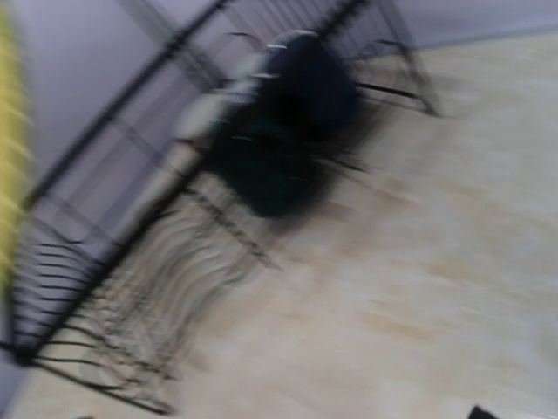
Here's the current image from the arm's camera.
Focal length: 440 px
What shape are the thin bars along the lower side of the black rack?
Wavy and curved

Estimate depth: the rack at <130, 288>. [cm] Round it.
It's 55 centimetres away.

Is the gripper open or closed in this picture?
It isn't possible to tell, because the gripper's fingers can't be seen clearly enough.

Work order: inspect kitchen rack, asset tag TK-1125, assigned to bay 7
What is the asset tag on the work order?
The asset tag is TK-1125.

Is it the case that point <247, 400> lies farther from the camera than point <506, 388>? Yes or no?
Yes

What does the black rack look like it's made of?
Metal wire

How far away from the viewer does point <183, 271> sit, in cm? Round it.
51 centimetres or so.

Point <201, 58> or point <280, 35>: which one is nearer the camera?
Point <280, 35> is nearer the lens.

